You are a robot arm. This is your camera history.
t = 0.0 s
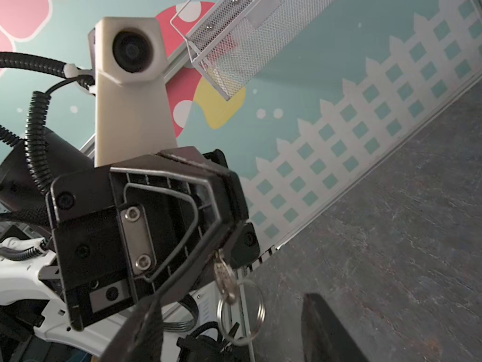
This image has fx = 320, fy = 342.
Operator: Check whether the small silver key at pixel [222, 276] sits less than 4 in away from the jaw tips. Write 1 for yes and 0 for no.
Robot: 1
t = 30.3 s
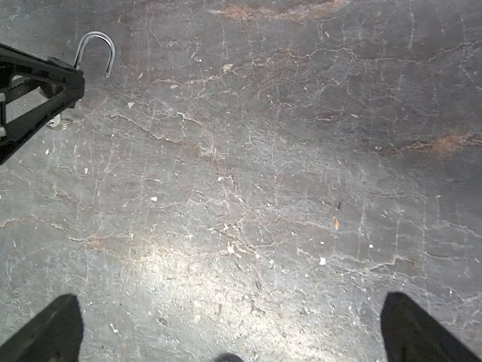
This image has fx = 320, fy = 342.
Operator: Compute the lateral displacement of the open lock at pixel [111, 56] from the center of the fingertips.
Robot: 4.0 in to the left
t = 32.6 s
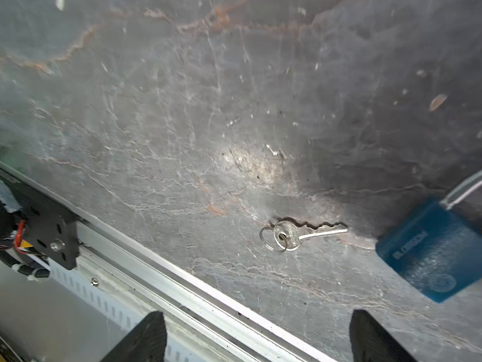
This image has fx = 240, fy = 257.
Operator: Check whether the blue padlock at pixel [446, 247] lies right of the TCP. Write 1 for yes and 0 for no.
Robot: 1
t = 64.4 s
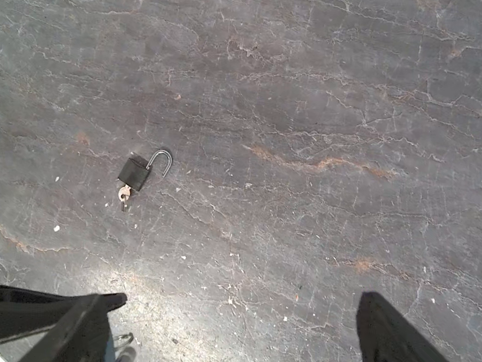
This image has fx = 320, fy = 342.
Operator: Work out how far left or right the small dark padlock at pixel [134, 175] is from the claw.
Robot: 4.7 in to the left
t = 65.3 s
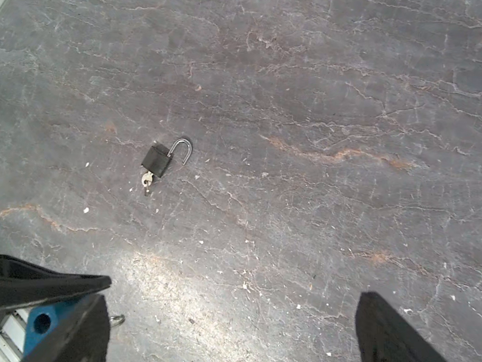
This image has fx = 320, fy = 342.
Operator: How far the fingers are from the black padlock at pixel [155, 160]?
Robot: About 13.5 in
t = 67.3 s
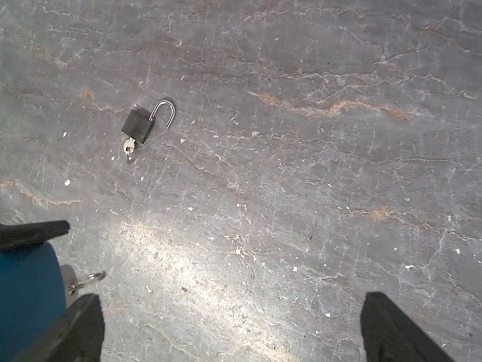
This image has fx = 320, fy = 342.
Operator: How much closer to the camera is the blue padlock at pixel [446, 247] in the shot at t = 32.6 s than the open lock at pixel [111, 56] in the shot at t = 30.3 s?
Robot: 6.9 in
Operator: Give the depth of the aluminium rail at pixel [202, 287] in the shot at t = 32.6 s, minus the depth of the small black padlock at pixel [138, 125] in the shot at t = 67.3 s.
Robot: -7.8 in
